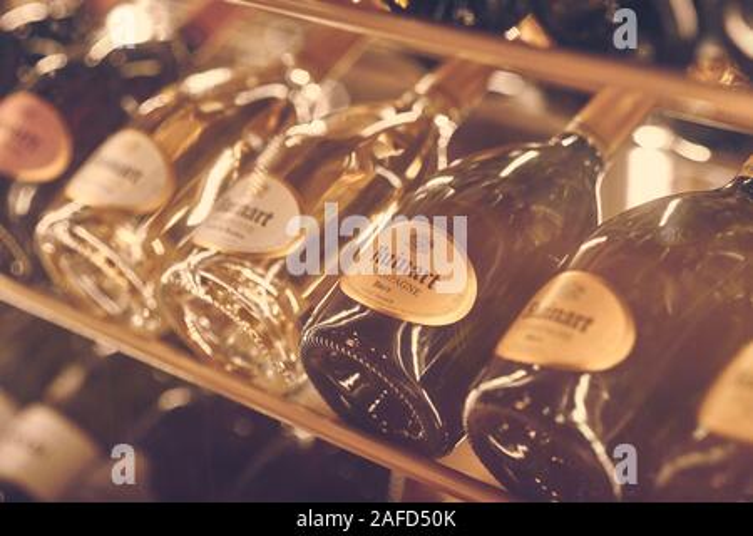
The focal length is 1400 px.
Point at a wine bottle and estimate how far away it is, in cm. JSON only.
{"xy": [459, 277], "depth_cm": 78.1}
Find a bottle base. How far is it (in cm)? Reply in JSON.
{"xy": [539, 456], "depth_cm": 75.6}
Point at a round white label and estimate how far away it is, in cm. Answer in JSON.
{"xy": [414, 275], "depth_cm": 77.5}
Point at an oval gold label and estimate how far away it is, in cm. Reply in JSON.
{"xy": [571, 327], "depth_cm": 72.2}
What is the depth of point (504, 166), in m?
0.889
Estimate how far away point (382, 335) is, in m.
0.785
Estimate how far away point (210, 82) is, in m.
1.038
